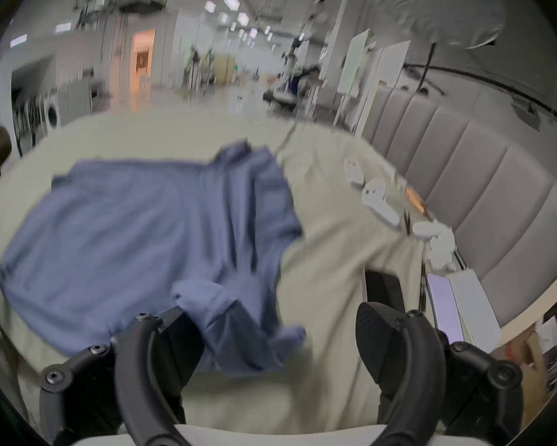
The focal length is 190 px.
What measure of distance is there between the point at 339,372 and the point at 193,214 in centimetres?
33.2

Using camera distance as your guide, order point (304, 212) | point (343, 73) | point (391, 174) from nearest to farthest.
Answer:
point (304, 212), point (391, 174), point (343, 73)

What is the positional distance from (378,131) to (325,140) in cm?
30.1

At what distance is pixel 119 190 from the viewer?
1.069ft

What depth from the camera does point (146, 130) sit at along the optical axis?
60.6 cm

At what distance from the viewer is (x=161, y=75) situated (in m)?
4.419

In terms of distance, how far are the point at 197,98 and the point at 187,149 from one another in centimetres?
483.8

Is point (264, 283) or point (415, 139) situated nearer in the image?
point (264, 283)

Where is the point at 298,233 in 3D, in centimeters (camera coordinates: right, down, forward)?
(3.5, 1.8, 32.8)

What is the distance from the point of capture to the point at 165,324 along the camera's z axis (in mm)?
69

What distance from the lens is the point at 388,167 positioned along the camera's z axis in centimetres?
66.4

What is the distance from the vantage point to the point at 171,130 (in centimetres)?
61.7

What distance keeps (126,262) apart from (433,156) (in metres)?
0.841

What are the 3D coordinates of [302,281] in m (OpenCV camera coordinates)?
(0.035, 0.084, 0.267)

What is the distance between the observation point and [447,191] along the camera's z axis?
42.8cm

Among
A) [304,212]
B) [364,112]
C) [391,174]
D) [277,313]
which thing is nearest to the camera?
[277,313]

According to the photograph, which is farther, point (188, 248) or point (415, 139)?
point (415, 139)

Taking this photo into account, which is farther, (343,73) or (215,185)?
(343,73)

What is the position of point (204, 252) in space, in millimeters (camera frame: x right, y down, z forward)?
(-112, 44, 272)

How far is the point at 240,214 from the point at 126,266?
0.215 m

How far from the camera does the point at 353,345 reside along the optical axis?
20.3cm

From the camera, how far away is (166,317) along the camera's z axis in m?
0.077

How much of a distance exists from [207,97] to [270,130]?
461.6cm
